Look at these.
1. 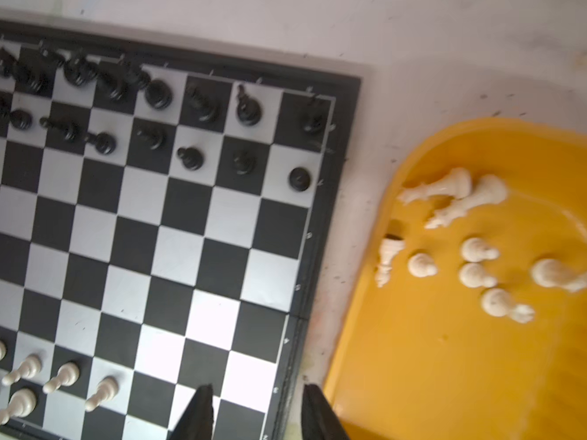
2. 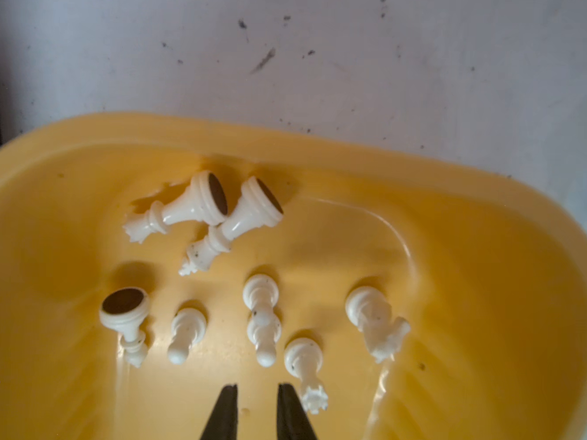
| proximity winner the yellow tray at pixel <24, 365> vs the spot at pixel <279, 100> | yellow tray at pixel <24, 365> |
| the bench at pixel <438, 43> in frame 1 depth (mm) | 229 |
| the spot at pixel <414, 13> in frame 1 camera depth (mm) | 230 |
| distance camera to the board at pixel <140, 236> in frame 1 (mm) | 212 |
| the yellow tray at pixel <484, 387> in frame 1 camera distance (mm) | 225 |
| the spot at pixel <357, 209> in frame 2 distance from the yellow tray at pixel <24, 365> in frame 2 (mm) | 127 |
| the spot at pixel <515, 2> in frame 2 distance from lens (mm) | 126 |
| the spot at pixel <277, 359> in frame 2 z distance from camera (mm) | 138 |
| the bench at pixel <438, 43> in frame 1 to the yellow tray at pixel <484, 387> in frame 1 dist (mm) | 231 |
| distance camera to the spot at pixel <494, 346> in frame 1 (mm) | 225 |
